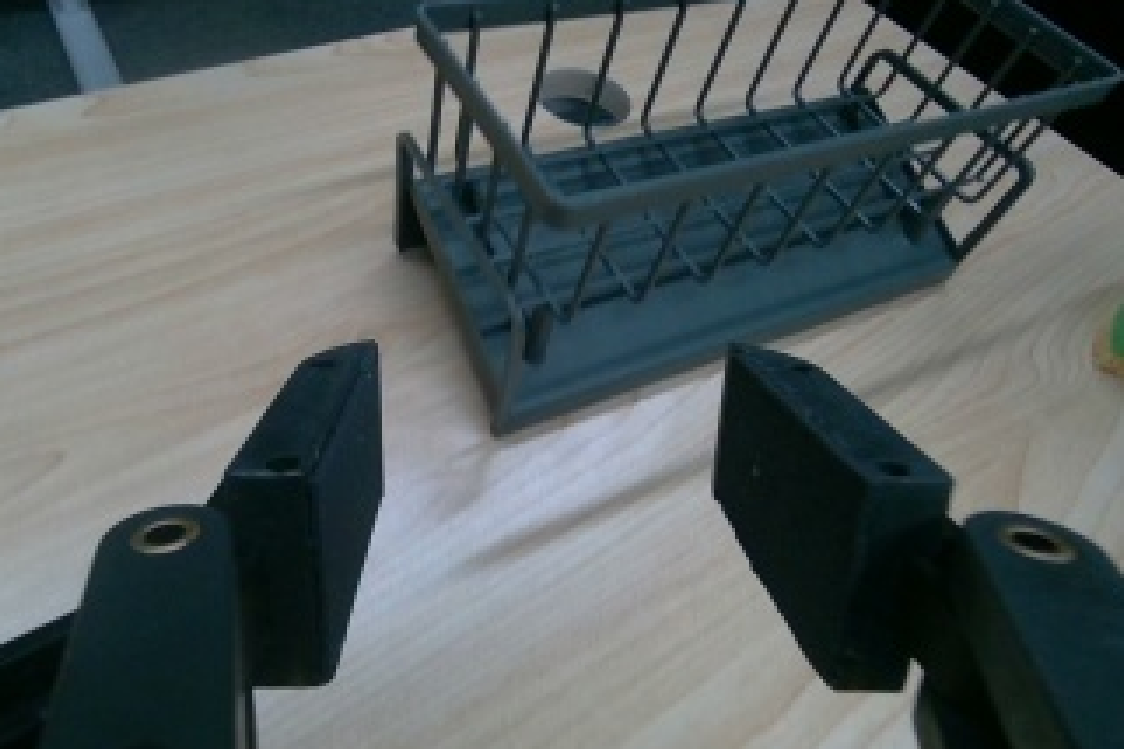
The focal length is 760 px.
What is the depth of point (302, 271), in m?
0.293
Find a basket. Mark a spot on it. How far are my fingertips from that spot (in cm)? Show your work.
Where the fingertips would meet: at (544, 411), depth ≈ 11.4 cm
Basket: at (838, 113), depth ≈ 33.7 cm
Ahead = object depth - fingertip depth = 33.7 - 11.4 = 22.3 cm
Right of the fingertips ≈ 15.0 cm
Down from the fingertips ≈ -11.8 cm
Total distance = √(ahead² + right² + down²) = √(22.3² + 15.0² + (-11.8)²) = 29.4 cm
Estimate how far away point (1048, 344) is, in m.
0.326
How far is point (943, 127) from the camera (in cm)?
23.5
